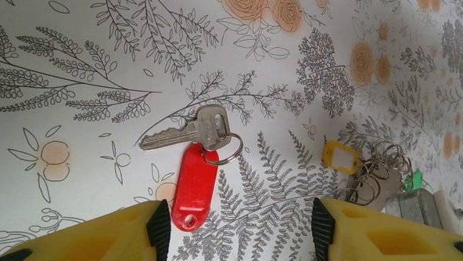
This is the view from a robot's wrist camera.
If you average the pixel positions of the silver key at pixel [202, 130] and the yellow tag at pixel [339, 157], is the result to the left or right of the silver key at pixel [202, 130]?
Right.

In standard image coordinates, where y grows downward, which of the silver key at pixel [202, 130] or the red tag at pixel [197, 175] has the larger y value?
The red tag.

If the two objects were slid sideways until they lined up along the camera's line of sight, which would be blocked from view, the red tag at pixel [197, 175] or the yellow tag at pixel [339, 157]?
The yellow tag.

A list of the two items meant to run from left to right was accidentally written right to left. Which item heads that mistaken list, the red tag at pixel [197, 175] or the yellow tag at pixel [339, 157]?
The yellow tag.

